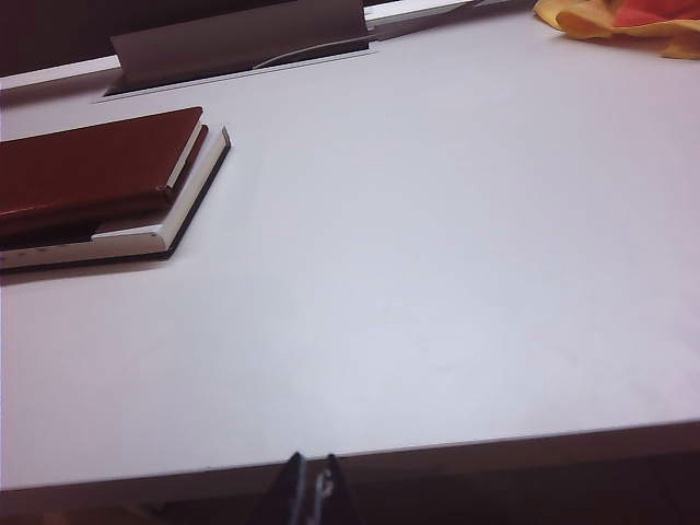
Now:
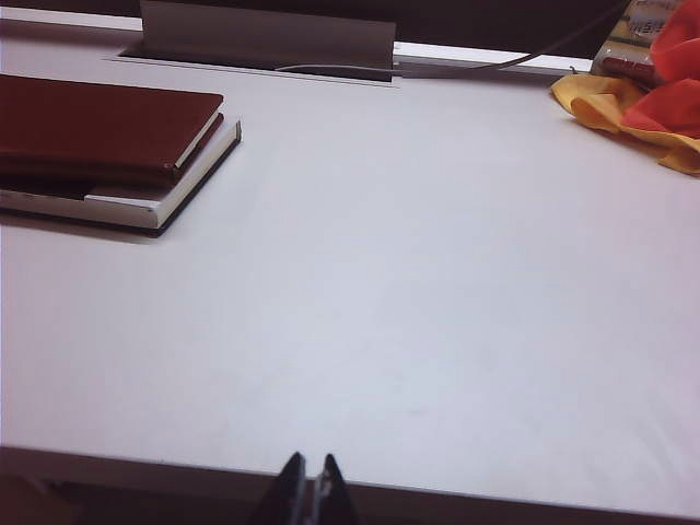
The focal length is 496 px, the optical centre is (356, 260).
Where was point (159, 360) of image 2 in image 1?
[189, 374]
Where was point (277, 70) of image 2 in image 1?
[254, 68]
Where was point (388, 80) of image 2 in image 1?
[365, 47]
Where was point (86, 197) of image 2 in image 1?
[94, 237]
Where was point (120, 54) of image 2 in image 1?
[105, 94]
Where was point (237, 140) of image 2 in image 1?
[228, 147]
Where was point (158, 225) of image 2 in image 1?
[166, 247]
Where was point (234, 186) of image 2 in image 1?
[232, 192]
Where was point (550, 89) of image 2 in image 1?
[533, 10]
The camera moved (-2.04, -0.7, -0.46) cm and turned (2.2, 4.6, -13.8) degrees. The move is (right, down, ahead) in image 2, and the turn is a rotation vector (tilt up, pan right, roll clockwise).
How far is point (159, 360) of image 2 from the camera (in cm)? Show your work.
Match in image 1: (189, 374)
Lens distortion: small
With the camera's turn undone = (189, 374) rotated by (-2.2, -4.6, 13.8) degrees = (116, 348)
Parallax in x = 116 - 159 = -43 px
Pixels from centre = 116 - 356 = -240 px
Depth = (focal length × move right - pixels from centre × move ahead) / parallax = (496 × (-2.04) - (-240) × (-0.46)) / (-43) = (-1011.84 - 110.4) / (-43) = -1122.24 / (-43) = 26.1 cm
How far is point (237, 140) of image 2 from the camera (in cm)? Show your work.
Match in image 1: (228, 147)
Lens distortion: small
With the camera's turn undone = (228, 147) rotated by (-2.2, -4.6, 13.8) degrees = (215, 132)
Parallax in x = 215 - 237 = -22 px
Pixels from centre = 215 - 356 = -141 px
Depth = (focal length × move right - pixels from centre × move ahead) / parallax = (496 × (-2.04) - (-141) × (-0.46)) / (-22) = (-1011.84 - 64.86) / (-22) = -1076.7 / (-22) = 48.9 cm
